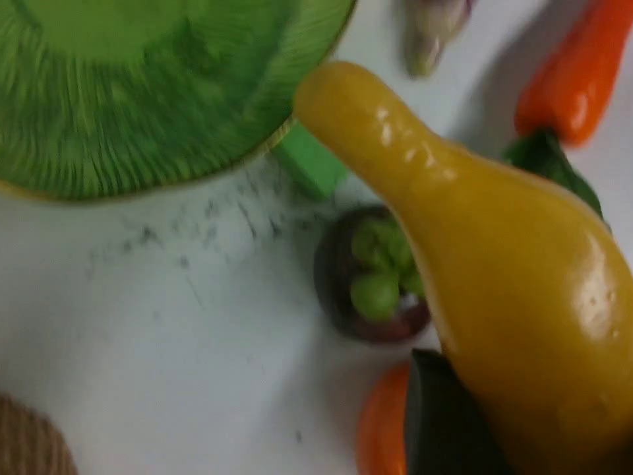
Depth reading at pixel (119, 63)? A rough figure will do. The camera is separated from pixel (119, 63) by 29 cm.
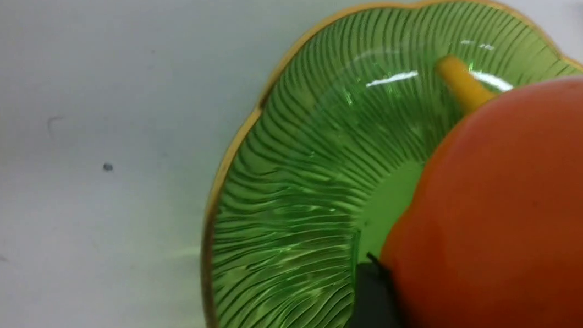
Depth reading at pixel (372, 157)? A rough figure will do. The camera is separated from pixel (372, 157) by 22 cm.
